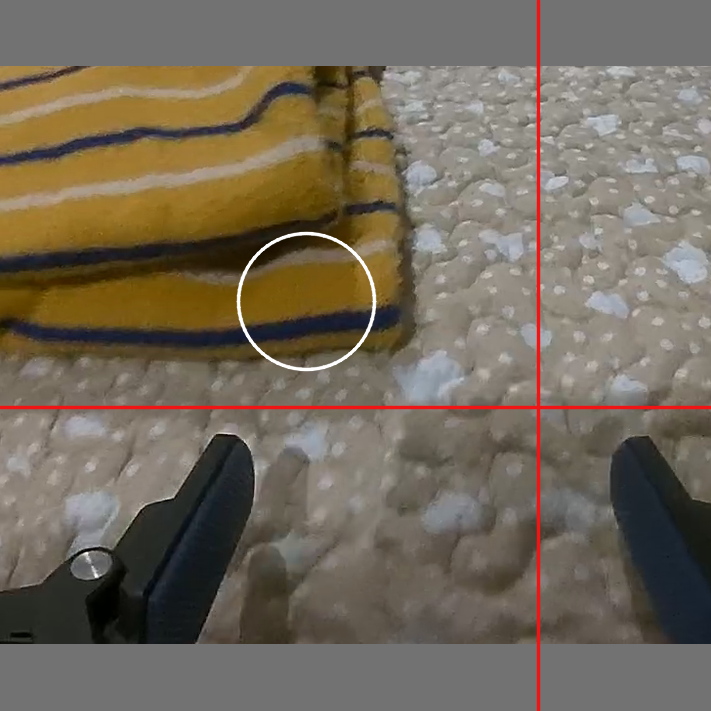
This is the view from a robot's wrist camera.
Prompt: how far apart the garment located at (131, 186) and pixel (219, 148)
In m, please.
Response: 0.027

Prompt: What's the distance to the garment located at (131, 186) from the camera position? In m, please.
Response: 0.157

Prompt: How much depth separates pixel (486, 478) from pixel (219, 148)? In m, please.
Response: 0.021

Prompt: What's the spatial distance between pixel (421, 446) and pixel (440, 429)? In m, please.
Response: 0.007

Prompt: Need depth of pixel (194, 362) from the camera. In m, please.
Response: 0.171

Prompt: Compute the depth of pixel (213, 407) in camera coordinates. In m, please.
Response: 0.161

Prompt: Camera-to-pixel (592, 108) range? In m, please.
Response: 0.243

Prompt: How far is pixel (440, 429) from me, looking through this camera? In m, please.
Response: 0.149

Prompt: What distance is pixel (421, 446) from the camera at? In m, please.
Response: 0.146

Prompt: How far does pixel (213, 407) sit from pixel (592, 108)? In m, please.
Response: 0.210

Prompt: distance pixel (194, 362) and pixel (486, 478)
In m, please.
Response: 0.088

